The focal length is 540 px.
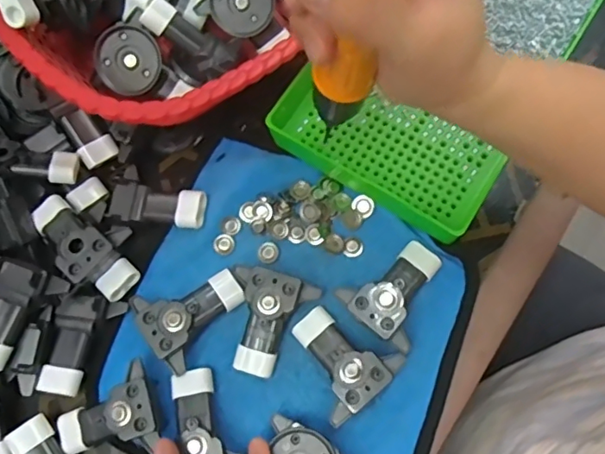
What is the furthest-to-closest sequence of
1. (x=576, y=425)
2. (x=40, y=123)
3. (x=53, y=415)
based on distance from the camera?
(x=40, y=123) > (x=53, y=415) > (x=576, y=425)

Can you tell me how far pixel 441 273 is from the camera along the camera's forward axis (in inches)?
13.89

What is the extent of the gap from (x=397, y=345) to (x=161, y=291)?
0.158m

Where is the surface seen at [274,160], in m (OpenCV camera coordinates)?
(-0.019, -0.047, 0.386)

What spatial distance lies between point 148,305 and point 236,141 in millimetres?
130

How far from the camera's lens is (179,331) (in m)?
0.341

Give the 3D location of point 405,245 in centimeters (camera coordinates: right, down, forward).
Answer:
(6.8, 1.2, 35.9)

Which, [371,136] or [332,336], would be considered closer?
[332,336]

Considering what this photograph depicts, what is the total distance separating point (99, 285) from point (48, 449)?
10.2 centimetres

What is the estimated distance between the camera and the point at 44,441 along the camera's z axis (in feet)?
1.100

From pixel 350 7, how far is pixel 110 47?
0.212m

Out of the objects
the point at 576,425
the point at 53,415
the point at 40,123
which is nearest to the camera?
the point at 576,425

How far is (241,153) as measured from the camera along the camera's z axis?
0.391 metres

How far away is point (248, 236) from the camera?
375 millimetres

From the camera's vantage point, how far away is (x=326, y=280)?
362 millimetres

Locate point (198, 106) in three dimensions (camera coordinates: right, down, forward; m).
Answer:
(-0.057, -0.067, 0.304)

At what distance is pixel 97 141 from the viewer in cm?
38.2

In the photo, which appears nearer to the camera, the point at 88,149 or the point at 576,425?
the point at 576,425

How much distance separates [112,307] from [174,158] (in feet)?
0.374

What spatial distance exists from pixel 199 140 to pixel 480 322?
0.236 m

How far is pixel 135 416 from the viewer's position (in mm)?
330

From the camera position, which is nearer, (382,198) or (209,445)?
(209,445)

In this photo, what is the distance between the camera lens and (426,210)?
0.362 meters
